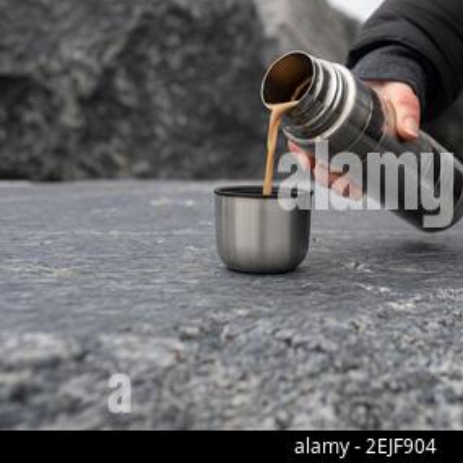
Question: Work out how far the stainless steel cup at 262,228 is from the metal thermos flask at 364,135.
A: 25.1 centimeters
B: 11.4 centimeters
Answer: B

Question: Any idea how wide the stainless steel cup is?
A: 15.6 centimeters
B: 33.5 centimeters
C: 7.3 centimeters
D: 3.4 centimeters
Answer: C

